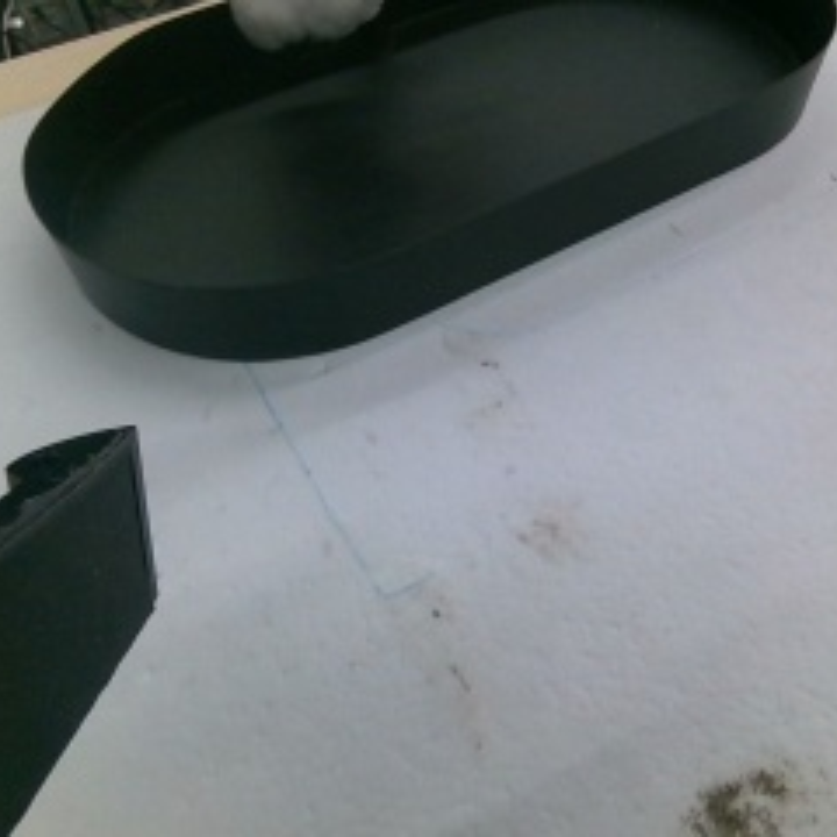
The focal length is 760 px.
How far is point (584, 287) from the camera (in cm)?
23.5
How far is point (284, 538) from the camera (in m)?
0.189
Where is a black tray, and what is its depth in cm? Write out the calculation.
Location: (284, 197)
Edges: (29, 191), (744, 163)
Span in the image = sqrt((744 - 29)^2 + (191 - 163)^2) = 716 px
Physical span ≈ 23.7 cm
Distance from the camera = focal length * physical span / span in the image = 760 * 23.7 / 716 = 25.2 cm
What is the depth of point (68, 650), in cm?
7.4
